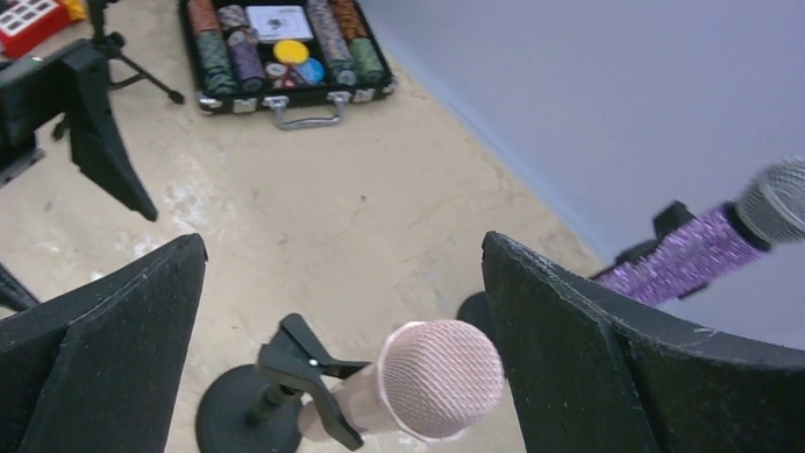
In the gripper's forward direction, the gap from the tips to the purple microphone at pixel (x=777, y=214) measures 11.2 cm.
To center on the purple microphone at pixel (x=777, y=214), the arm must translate right.
